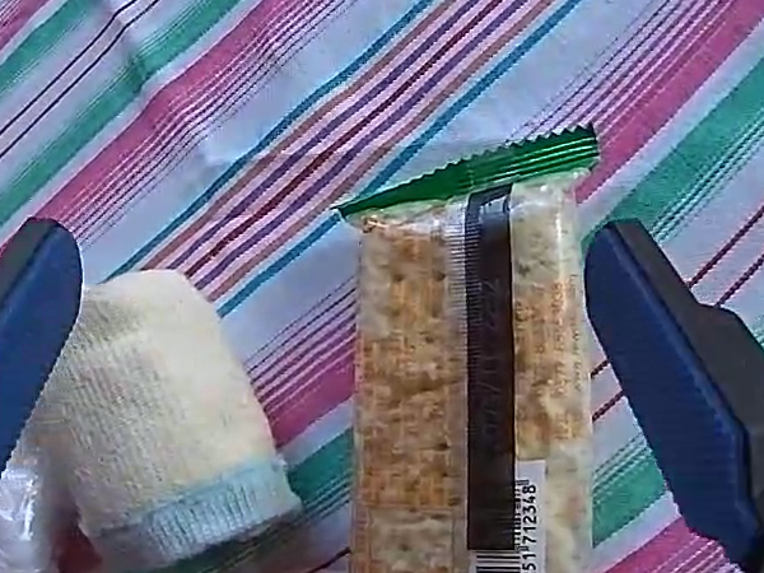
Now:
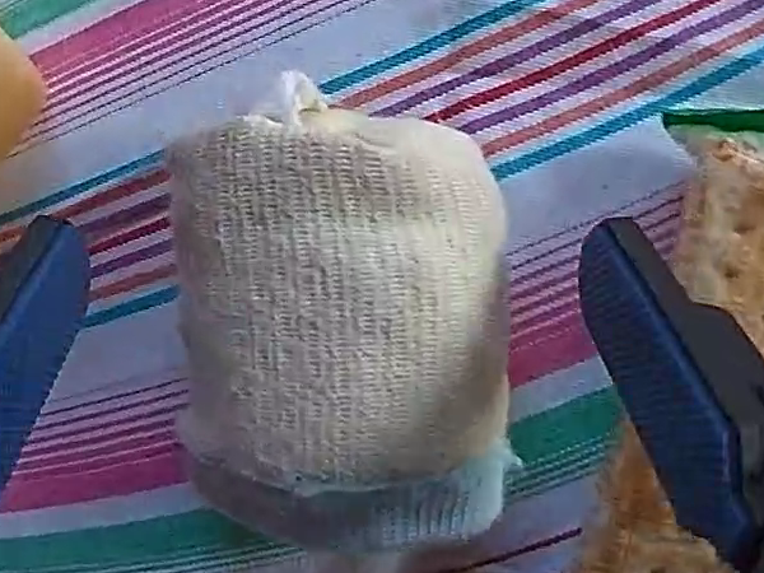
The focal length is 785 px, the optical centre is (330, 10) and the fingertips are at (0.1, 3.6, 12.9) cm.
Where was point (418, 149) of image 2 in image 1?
[130, 289]
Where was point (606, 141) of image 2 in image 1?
[324, 239]
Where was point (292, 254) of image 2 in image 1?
[70, 376]
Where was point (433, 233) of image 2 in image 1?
[140, 336]
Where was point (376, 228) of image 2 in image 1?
[109, 343]
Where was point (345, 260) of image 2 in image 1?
[98, 368]
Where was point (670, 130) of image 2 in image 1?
[348, 220]
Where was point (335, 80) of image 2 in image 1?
[141, 250]
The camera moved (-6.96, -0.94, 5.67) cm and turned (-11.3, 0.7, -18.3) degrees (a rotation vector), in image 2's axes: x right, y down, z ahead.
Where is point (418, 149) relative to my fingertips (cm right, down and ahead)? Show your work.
Same point in image 1: (130, 289)
Lens distortion: noticeable, but triangulation still works here
With the camera's turn undone = (130, 289) rotated by (11.3, -0.7, 18.3) degrees = (77, 53)
Parallax in x = 77 − 418 = -341 px
Pixels from centre = 77 − 330 = -253 px
Depth = (focal length × move right − pixels from centre × move ahead) ÷ parallax = (785 × (-6.96) − (-253) × 5.67) ÷ (-341) = (-5463.6 − (-1434.51)) ÷ (-341) = -4029.09 ÷ (-341) = 11.8 cm
Right of the camera = (x − centre x) × depth ÷ focal length = (418 − 330) × 11.8 ÷ 785 = 1.3 cm
Down from the camera = (y − centre y) × depth ÷ focal length = (149 − 10) × 11.8 ÷ 785 = 2.1 cm
Offset = (right, down, depth) − fingertips = (1.3, 2.1, 11.8) − (0.1, 3.6, 12.9) = (1.2, -1.5, -1.1) cm
Between the fingers? maybe
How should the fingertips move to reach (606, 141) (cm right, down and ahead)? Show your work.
Same point in image 1: (324, 239)
Lens distortion: noticeable, but triangulation still works here
With the camera's turn undone = (324, 239) rotated by (11.3, -0.7, 18.3) degrees = (270, 66)
Parallax in x = 270 − 606 = -336 px
Pixels from centre = 270 − 330 = -60 px
Depth = (focal length × move right − pixels from centre × move ahead) ÷ parallax = (785 × (-6.96) − (-60) × 5.67) ÷ (-336) = (-5463.6 − (-340.2)) ÷ (-336) = -5123.4 ÷ (-336) = 15.2 cm
Right of the camera ≈ 5.7 cm
Down from the camera ≈ 2.7 cm
Offset = (right, down, depth) − fingertips = (5.7, 2.7, 15.2) − (0.1, 3.6, 12.9) = (5.6, -0.9, 2.3) cm
Between the fingers? no
